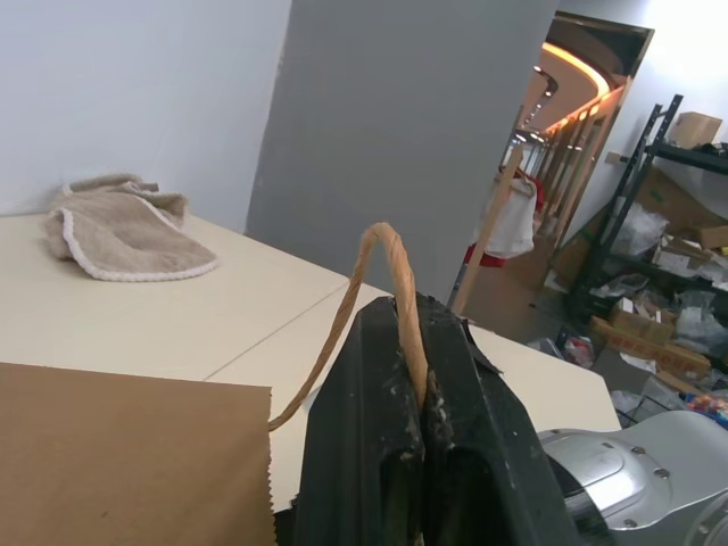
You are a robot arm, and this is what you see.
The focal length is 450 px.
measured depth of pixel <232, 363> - 403mm.
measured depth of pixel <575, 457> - 184mm.
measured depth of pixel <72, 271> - 468mm.
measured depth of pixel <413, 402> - 61mm.
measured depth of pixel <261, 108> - 884mm.
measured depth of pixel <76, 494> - 97mm.
